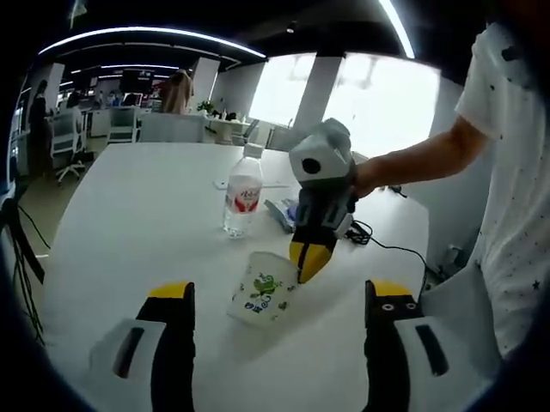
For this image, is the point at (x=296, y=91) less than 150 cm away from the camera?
No
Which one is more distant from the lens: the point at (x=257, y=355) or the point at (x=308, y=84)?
The point at (x=308, y=84)
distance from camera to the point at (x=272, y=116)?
Roughly 374 cm
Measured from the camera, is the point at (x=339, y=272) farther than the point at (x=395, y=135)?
No
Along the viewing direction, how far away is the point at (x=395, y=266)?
Roughly 40 cm
